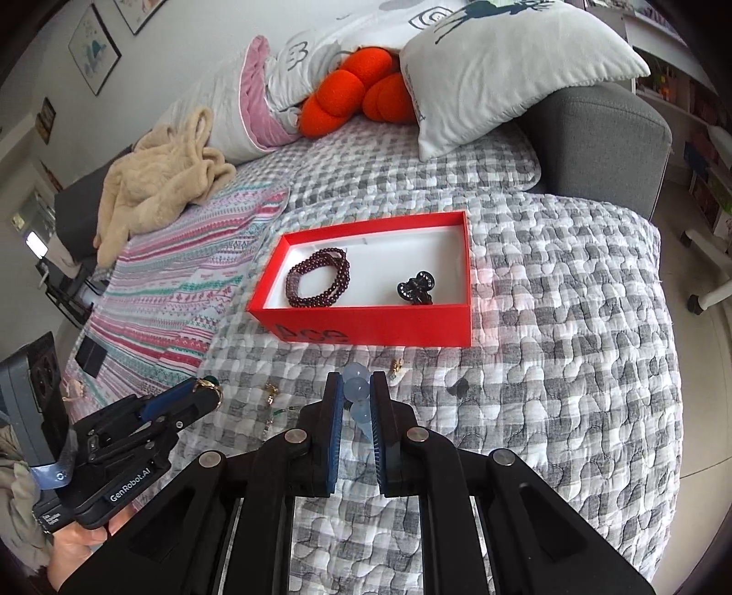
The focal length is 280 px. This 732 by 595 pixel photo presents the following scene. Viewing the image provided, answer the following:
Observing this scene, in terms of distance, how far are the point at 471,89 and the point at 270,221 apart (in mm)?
404

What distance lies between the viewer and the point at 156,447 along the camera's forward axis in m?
0.12

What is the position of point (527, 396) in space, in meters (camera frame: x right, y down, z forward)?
(0.120, 0.061, 0.166)

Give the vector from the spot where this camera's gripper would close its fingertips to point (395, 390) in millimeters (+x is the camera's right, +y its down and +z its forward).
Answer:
(27, 25, 77)

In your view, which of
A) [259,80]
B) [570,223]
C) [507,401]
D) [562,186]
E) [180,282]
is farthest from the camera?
[259,80]

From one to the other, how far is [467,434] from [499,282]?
0.435 feet

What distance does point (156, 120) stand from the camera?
3.031ft

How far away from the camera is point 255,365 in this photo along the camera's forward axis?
10.47 inches

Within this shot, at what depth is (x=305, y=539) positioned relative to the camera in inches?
6.04

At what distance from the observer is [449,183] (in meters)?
0.36

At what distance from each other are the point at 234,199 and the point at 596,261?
28.57 inches

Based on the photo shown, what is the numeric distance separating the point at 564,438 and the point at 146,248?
3.825ft

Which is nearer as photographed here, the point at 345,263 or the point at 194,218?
the point at 345,263

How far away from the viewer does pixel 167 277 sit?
0.59m

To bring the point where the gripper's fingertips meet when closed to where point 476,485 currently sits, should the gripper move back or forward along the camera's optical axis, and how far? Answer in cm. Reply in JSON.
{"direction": "back", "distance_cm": 7.3}

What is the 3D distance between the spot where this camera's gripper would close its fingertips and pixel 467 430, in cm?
9.6

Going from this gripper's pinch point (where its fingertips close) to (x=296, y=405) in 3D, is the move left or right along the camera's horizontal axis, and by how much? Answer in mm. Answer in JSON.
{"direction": "left", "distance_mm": 54}

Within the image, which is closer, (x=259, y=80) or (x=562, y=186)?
(x=562, y=186)

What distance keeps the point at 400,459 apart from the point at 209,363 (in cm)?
29.7

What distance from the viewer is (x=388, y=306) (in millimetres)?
180

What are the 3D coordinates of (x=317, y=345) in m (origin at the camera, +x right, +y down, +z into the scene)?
(-0.037, 0.034, 0.259)

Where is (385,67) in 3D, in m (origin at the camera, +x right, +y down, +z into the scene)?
(0.068, -0.597, 0.502)

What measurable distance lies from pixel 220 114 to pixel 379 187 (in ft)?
2.35

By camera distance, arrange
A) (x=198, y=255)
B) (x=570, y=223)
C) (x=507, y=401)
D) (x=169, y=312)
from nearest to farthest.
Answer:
(x=507, y=401)
(x=570, y=223)
(x=169, y=312)
(x=198, y=255)

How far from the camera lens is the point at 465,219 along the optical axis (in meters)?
0.20

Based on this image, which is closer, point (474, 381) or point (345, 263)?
point (474, 381)

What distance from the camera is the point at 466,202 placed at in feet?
0.98
